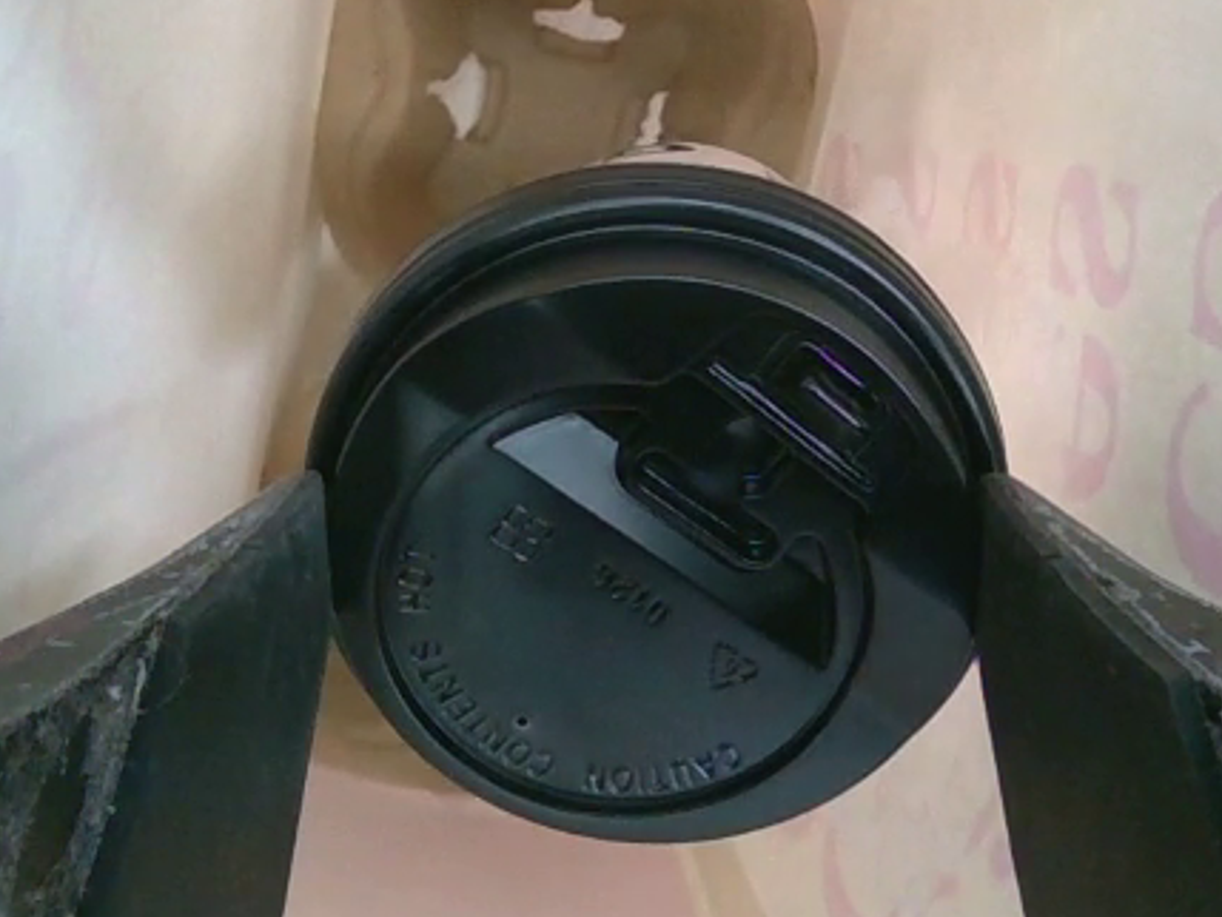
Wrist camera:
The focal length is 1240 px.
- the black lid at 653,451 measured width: 2.9 inches.
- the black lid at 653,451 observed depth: 5.2 inches.
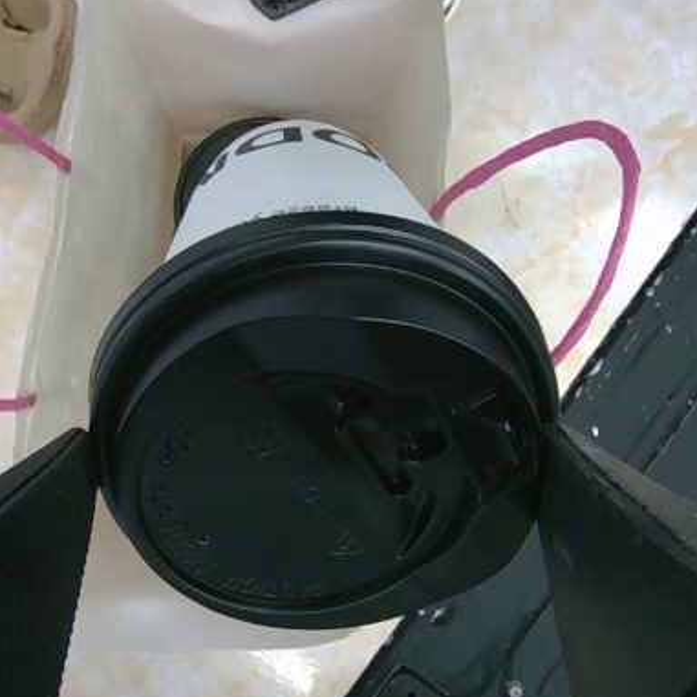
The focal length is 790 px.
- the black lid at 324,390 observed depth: 5.2 inches.
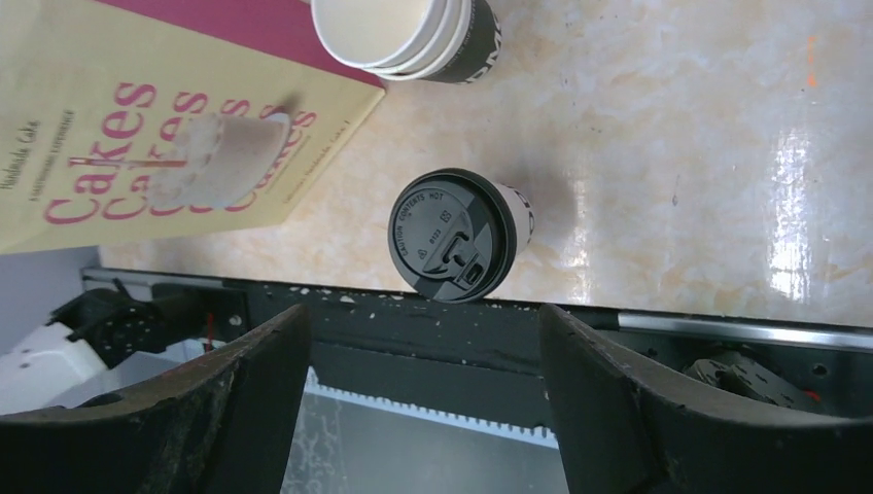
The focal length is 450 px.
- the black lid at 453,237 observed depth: 11.1 inches.
